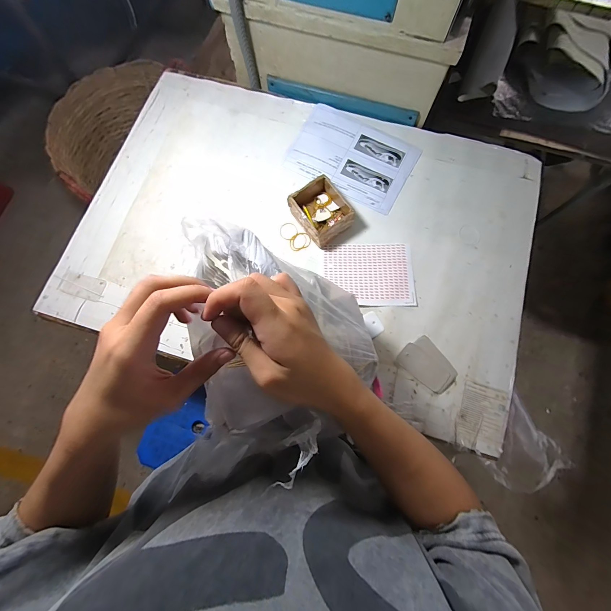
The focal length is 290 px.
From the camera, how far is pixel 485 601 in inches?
8.68

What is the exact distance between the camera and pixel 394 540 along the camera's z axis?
0.843 ft

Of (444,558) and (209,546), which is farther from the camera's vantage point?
(444,558)

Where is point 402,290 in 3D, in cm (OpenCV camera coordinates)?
(21.6, -3.3, 63.7)

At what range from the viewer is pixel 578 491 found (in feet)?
3.957

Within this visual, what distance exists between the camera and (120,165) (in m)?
0.720

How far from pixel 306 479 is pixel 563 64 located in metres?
1.526

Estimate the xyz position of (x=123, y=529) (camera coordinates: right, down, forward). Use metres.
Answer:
(-0.193, 0.237, 0.305)

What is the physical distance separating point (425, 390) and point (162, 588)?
1.726 feet

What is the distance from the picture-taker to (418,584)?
0.216 meters

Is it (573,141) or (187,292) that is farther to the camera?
(573,141)

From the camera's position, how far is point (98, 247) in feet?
2.225

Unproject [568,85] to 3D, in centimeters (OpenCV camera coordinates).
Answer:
(93.1, -77.8, 101.5)

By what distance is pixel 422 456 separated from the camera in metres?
0.290

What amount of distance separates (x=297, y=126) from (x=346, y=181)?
0.678ft

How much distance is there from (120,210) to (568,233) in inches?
86.61

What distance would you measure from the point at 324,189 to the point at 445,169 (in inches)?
12.17

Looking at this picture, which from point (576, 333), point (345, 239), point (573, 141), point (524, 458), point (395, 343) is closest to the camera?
point (395, 343)

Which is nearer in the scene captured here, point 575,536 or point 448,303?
point 448,303

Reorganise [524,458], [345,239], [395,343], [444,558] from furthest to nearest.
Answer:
[524,458] > [345,239] > [395,343] > [444,558]

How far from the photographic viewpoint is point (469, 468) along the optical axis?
4.205 feet

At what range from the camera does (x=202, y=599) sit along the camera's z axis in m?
0.181

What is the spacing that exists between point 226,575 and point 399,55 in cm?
86.2
